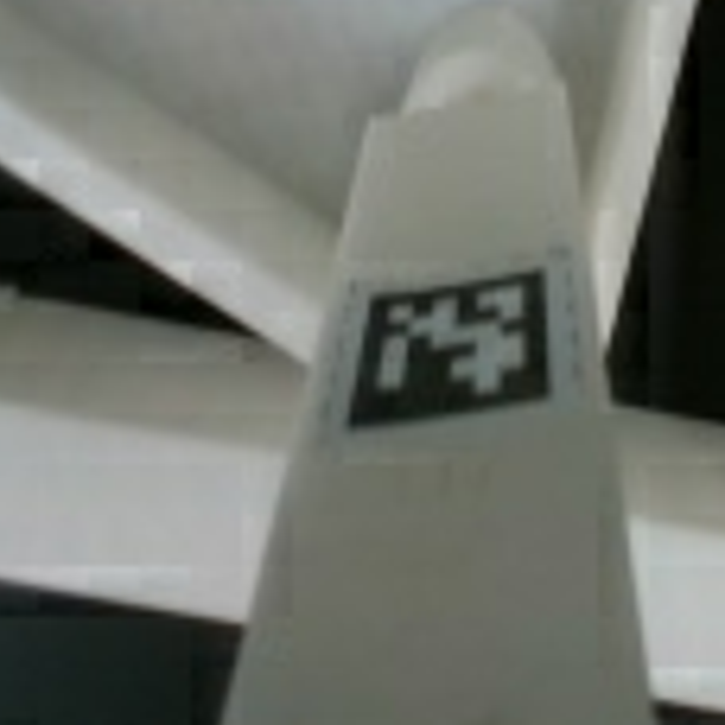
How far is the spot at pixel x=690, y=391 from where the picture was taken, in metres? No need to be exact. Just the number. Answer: 0.20
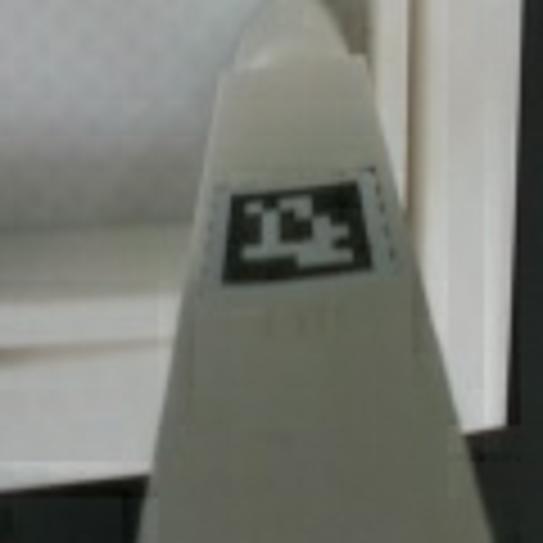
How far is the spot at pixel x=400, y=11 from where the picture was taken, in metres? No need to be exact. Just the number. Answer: 0.16
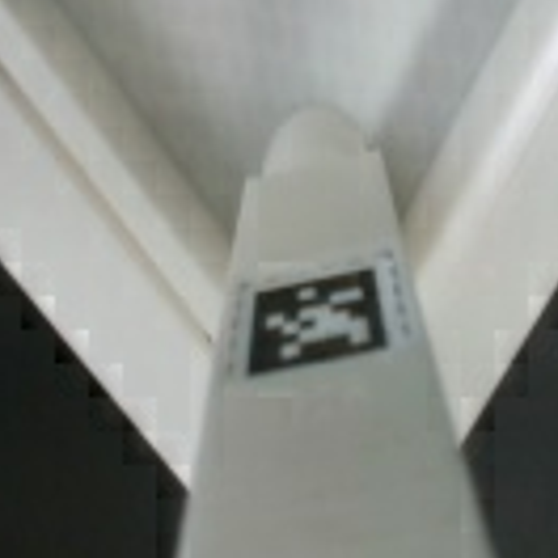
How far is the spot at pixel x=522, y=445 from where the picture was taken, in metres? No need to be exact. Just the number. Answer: 0.20
